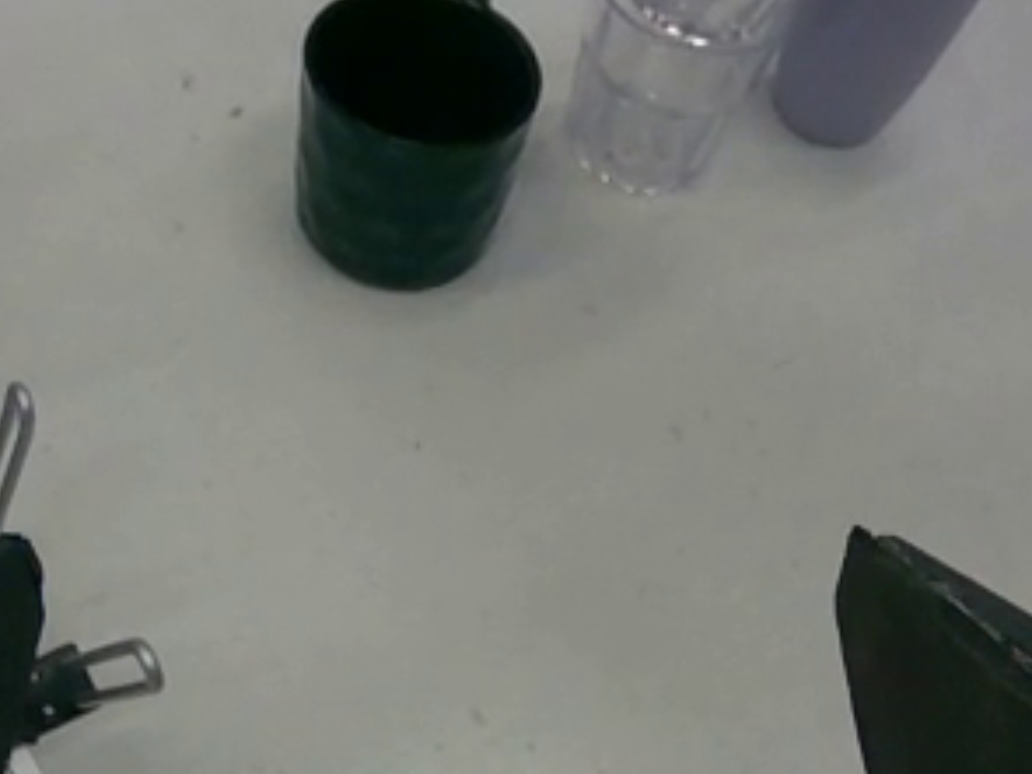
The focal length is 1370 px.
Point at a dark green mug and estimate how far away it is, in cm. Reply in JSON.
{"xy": [421, 85], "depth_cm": 55.1}
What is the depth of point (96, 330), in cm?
50.5
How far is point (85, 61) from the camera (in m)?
0.585
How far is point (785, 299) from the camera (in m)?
0.580
